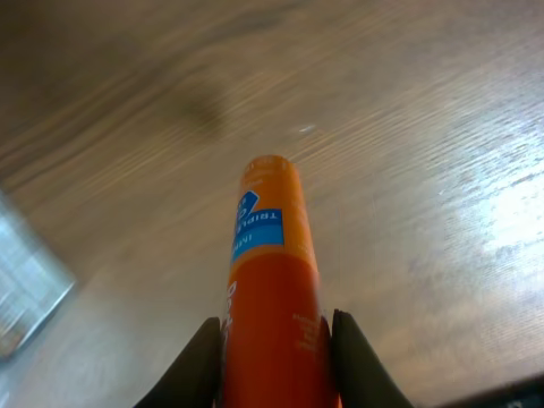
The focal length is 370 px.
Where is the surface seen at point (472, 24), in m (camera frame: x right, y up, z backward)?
(0.104, 0.093, -0.192)

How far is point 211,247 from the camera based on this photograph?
25.2 centimetres

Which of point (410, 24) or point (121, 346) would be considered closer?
point (410, 24)

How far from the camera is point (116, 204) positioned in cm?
24.3

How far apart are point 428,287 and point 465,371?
0.280 ft

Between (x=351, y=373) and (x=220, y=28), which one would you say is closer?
(x=351, y=373)

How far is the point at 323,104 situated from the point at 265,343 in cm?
16.5

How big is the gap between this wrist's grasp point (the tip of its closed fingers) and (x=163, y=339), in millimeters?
221

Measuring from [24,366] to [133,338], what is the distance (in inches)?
3.45

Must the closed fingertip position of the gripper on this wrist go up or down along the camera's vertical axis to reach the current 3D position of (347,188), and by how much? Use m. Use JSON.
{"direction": "up", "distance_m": 0.044}

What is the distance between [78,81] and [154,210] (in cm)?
9.0

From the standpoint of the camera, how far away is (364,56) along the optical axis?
0.659ft

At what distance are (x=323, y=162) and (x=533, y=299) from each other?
6.92 inches

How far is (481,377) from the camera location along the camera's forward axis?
285mm

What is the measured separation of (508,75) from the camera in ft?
0.661

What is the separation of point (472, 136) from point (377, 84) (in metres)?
0.064

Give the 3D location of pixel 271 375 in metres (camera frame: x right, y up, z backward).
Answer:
(0.000, -0.032, -0.068)

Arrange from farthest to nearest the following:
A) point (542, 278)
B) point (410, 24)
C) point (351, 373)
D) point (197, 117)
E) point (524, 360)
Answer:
point (524, 360), point (542, 278), point (197, 117), point (410, 24), point (351, 373)

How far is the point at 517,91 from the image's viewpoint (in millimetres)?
204

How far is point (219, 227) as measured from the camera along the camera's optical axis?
24.5 cm

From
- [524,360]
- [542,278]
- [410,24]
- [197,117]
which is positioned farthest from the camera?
[524,360]

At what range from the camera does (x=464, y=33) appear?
0.638 ft

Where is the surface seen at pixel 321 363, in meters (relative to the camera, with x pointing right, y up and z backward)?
(0.009, -0.030, -0.071)

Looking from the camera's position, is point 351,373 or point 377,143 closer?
point 351,373

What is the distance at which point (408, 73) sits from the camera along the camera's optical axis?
20.3 centimetres

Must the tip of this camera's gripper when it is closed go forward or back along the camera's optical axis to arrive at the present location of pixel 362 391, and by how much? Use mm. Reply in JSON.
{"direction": "back", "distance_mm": 34}

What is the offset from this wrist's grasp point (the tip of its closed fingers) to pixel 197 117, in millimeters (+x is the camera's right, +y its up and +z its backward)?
(-41, 86, -123)
